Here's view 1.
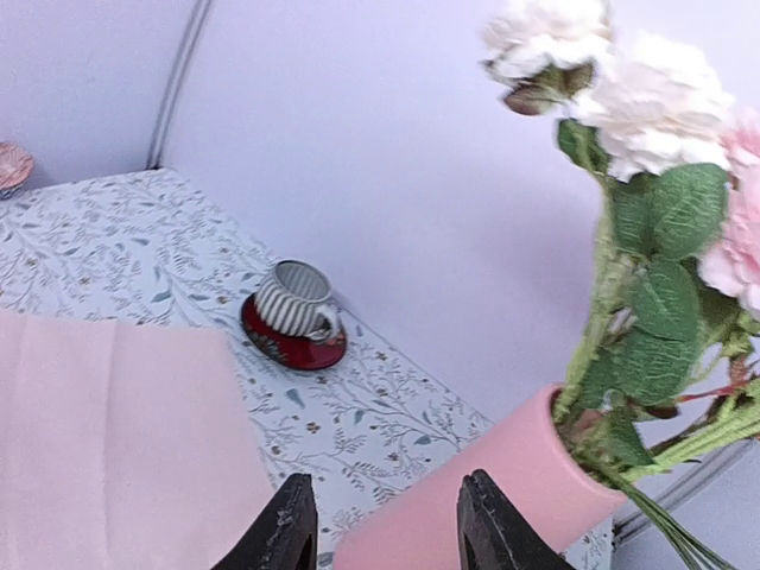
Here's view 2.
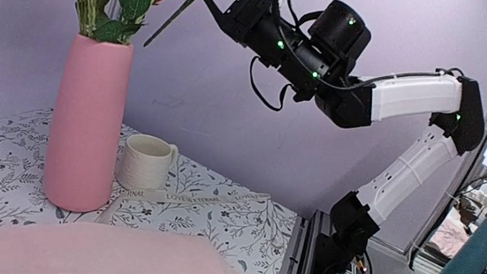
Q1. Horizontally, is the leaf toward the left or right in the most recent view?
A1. Left

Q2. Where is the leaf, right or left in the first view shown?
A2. Right

